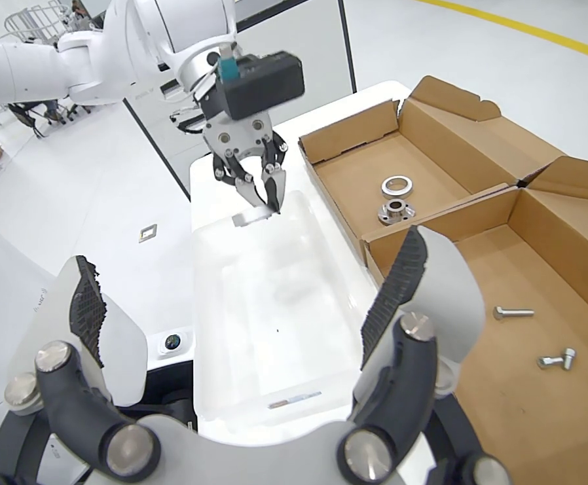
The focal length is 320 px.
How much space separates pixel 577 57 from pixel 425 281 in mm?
2662

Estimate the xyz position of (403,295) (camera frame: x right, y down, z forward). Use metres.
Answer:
(0.028, 0.014, 0.087)

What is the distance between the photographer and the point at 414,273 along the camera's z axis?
0.088m

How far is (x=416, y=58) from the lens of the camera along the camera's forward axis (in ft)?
7.836

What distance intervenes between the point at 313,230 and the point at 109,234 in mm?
2039

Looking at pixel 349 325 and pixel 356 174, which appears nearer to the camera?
pixel 349 325

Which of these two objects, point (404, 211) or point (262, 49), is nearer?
point (404, 211)

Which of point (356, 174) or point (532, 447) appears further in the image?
point (356, 174)

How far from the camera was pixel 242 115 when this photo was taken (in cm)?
25.0

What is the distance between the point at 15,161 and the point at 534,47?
595.4 cm

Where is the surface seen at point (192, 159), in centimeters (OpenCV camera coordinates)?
(-39.0, -31.3, 114.5)

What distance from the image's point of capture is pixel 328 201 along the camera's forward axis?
57.6 centimetres

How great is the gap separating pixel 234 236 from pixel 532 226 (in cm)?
47.0

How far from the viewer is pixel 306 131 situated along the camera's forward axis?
2.587ft

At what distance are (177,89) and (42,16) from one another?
601.6 cm

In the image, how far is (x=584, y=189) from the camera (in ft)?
1.481

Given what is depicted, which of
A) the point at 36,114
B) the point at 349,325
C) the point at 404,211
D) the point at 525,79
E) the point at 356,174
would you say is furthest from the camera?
the point at 36,114

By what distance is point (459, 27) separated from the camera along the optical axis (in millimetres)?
2522

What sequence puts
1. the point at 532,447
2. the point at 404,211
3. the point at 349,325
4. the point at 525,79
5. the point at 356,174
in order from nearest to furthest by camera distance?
the point at 532,447, the point at 349,325, the point at 404,211, the point at 356,174, the point at 525,79

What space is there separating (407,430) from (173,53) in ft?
1.251

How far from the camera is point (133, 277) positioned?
5.666 ft

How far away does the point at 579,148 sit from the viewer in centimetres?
145.2

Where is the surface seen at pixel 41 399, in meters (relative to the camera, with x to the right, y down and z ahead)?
(-0.059, 0.037, 0.065)
